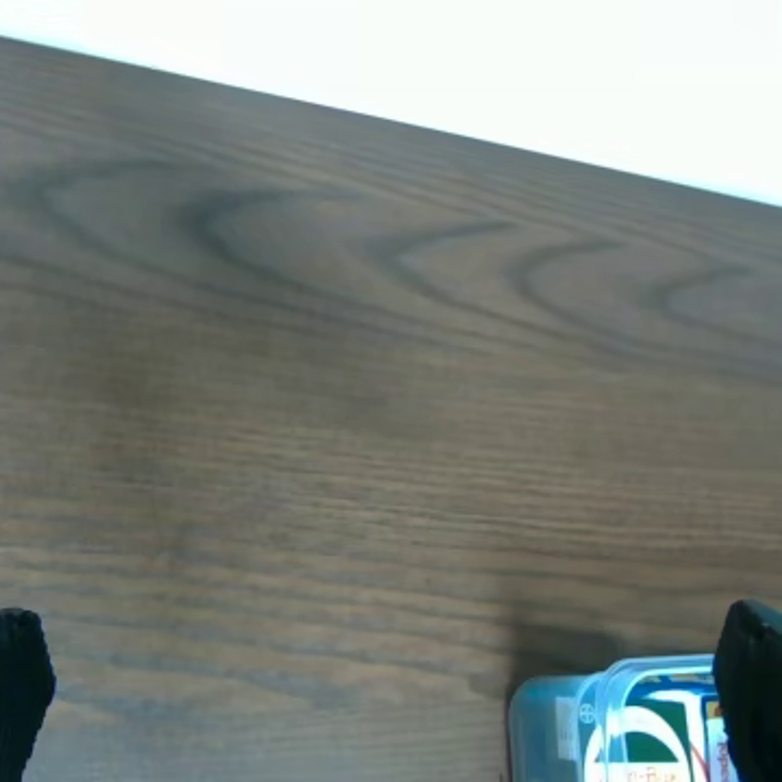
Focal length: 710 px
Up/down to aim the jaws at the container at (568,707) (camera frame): down
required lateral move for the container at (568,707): right
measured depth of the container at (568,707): 31.0 centimetres
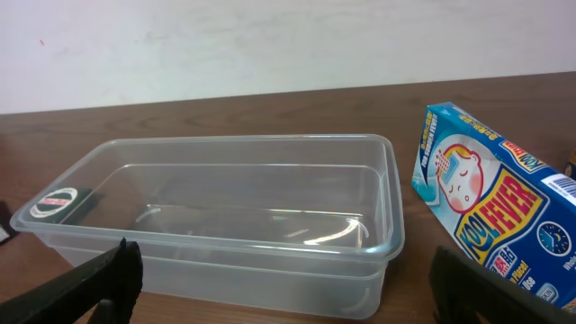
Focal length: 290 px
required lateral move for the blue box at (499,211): right
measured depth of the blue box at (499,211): 21.8 centimetres
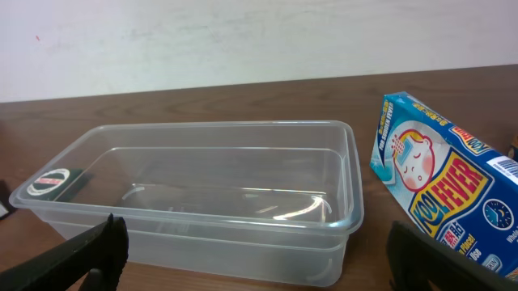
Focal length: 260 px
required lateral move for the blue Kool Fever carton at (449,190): right
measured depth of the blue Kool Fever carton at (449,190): 21.8 centimetres
